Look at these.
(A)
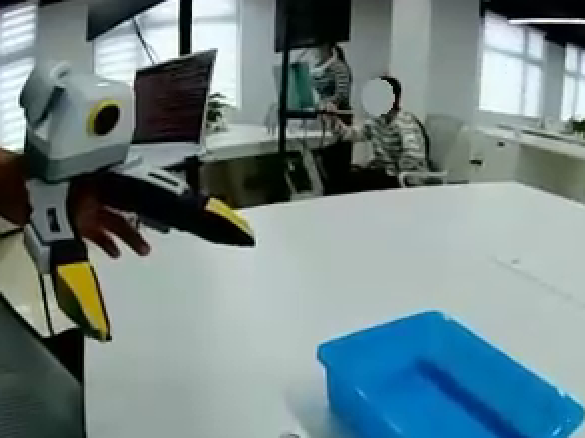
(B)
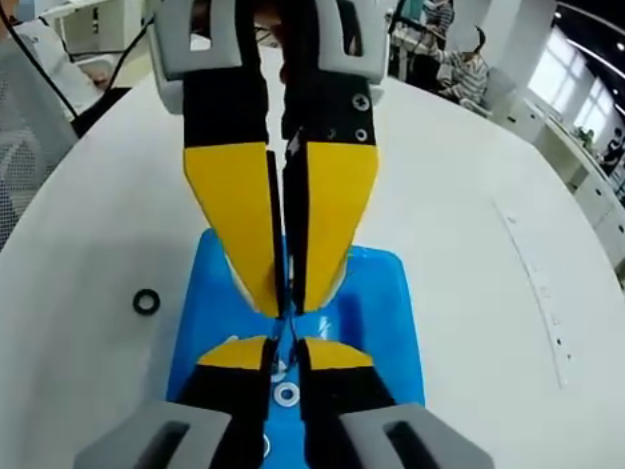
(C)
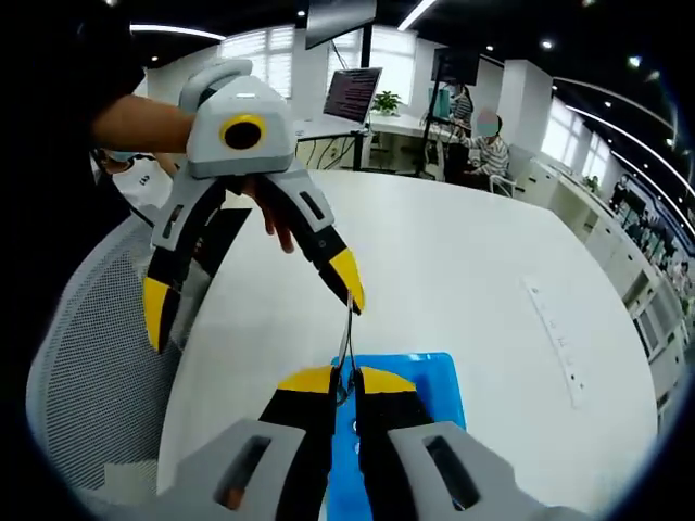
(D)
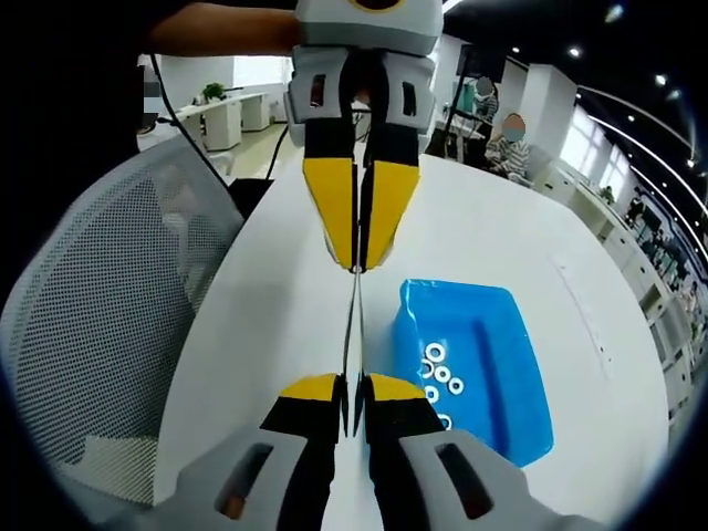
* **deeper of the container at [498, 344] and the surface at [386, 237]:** container at [498, 344]
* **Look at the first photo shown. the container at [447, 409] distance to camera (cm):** 29.0
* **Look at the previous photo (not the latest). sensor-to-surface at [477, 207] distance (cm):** 59.2
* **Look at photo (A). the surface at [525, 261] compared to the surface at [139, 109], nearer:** surface at [525, 261]
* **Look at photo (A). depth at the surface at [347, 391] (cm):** 26.9
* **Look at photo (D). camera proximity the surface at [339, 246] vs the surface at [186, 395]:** surface at [339, 246]
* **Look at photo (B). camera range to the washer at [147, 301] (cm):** 16.1
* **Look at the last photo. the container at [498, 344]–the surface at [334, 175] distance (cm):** 21.9
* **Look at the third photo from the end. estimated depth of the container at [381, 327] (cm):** 16.8
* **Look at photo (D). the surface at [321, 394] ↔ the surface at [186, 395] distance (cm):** 15.3
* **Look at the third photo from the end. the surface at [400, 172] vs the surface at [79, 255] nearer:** surface at [79, 255]
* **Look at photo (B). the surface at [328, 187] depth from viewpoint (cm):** 7.2
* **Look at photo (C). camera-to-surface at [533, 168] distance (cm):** 227.8
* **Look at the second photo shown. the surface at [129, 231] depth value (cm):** 18.8
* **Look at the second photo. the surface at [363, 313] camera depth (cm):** 19.1
